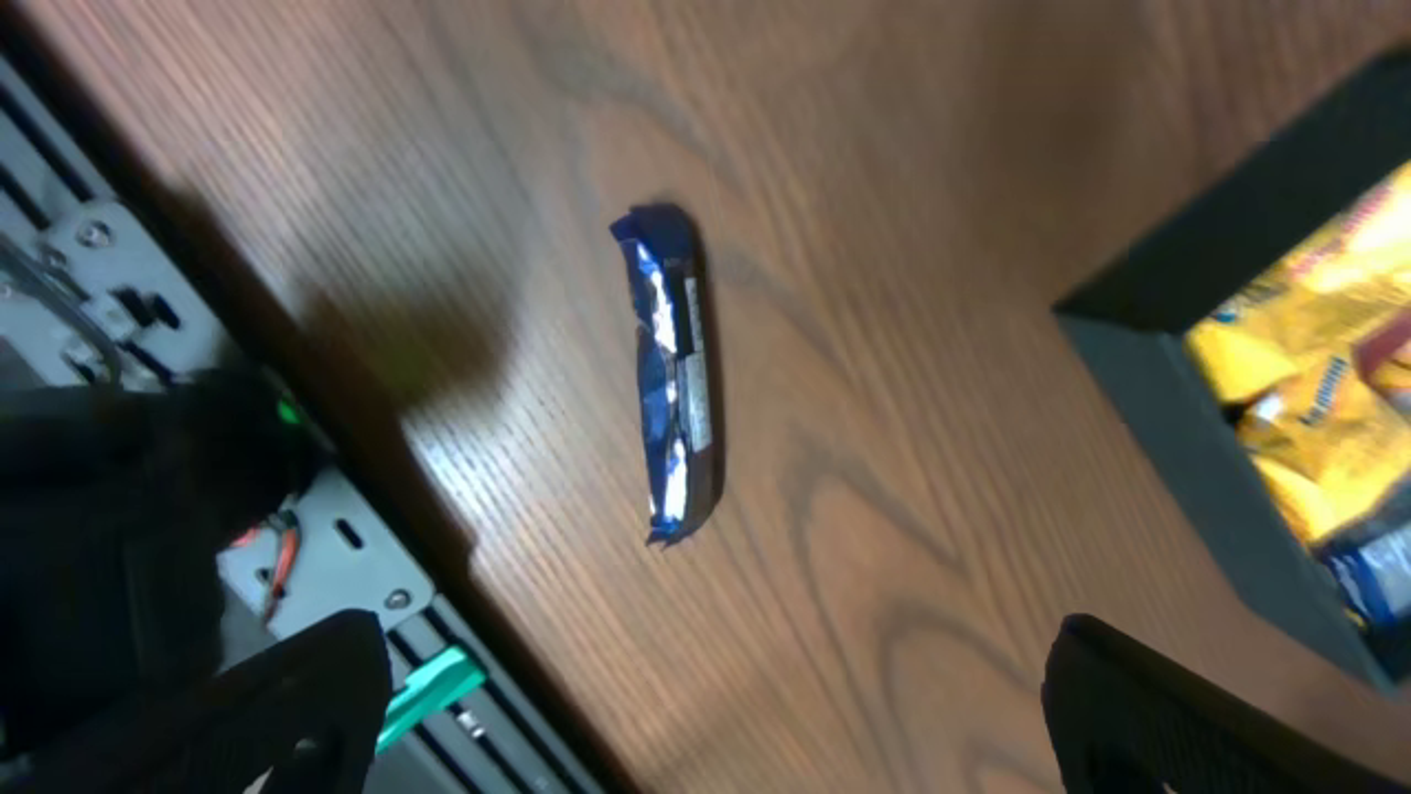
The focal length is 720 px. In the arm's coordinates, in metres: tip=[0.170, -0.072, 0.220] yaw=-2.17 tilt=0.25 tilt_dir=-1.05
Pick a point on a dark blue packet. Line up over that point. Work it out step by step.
Dark blue packet: at (653, 234)
Where the gripper would land: (652, 363)
Error right in the picture ≈ 0.001 m
Error up in the picture ≈ 0.053 m
Picture right, in the arm's axes = (cos(yaw), sin(yaw)) = (cos(-2.17), sin(-2.17)) = (-0.564, -0.826)
Picture up, in the arm's axes = (-sin(yaw), cos(yaw)) = (0.826, -0.564)
Move = error right × picture right + error up × picture up = 0.001 × (-0.564, -0.826) + 0.053 × (0.826, -0.564) = (0.043, -0.031) m
New position = tip + move = (0.170, -0.072) + (0.043, -0.031) = (0.213, -0.103) m
Length of the move = √(0.043² + (-0.031)²) = 0.053 m
Lined up already (within 0.02 m)? 0.053 ≥ 0.02, so no
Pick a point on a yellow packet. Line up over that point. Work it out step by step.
Yellow packet: at (1326, 437)
Where the gripper would land: (652, 363)
Error right in the picture ≈ 0.262 m
Error up in the picture ≈ -0.022 m
Picture right, in the arm's axes = (cos(yaw), sin(yaw)) = (cos(-2.17), sin(-2.17)) = (-0.564, -0.826)
Picture up, in the arm's axes = (-sin(yaw), cos(yaw)) = (0.826, -0.564)
Move = error right × picture right + error up × picture up = 0.262 × (-0.564, -0.826) + (-0.022) × (0.826, -0.564) = (-0.166, -0.204) m
New position = tip + move = (0.170, -0.072) + (-0.166, -0.204) = (0.004, -0.276) m
Length of the move = √((-0.166)² + (-0.204)²) = 0.263 m
Lined up already (within 0.02 m)? 0.263 ≥ 0.02, so no
